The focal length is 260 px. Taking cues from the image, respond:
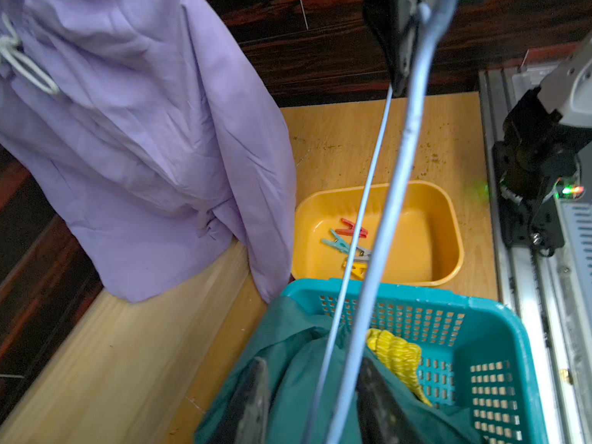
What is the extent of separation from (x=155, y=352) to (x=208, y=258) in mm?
166

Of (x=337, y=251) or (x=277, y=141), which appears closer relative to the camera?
(x=277, y=141)

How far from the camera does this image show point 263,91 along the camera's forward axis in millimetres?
263

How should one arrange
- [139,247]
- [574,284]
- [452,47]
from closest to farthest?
[574,284], [139,247], [452,47]

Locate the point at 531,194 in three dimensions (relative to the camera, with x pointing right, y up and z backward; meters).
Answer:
(0.337, 0.037, -0.353)

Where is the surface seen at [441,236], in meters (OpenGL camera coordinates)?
(0.224, -0.021, -0.385)

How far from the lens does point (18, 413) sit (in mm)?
414

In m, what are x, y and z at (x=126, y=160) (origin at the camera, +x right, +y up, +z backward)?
(-0.206, 0.070, -0.327)

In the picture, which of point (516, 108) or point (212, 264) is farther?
point (212, 264)

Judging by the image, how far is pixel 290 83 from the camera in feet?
2.271

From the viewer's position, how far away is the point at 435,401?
30.3cm

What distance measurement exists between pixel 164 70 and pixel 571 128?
424mm

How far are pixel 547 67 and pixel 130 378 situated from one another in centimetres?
94.7

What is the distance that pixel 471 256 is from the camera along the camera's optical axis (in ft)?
1.250

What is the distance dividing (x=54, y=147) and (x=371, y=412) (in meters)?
0.458

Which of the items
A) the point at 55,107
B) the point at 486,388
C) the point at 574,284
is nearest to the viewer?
the point at 486,388

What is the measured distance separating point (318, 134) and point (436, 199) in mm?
322

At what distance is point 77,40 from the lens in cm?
21.9

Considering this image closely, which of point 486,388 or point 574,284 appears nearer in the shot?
point 486,388

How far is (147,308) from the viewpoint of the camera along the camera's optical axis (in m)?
0.495

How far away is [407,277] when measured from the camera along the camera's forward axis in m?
0.386

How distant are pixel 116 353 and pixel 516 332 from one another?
22.99 inches

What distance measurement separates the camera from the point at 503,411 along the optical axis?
0.235 metres
